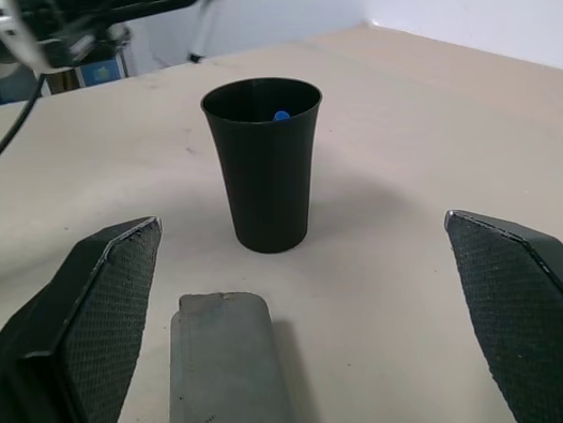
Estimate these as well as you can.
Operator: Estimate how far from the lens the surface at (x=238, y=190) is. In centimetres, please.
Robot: That's 28.7 cm.
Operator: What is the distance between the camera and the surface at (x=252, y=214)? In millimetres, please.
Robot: Roughly 295 mm.
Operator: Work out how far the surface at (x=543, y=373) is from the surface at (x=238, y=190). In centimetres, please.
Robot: Approximately 23.3 cm.
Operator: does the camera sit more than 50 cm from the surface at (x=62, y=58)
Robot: nope
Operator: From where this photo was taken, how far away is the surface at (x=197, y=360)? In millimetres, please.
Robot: The depth is 208 mm.
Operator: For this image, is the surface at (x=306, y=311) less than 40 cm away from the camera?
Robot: yep
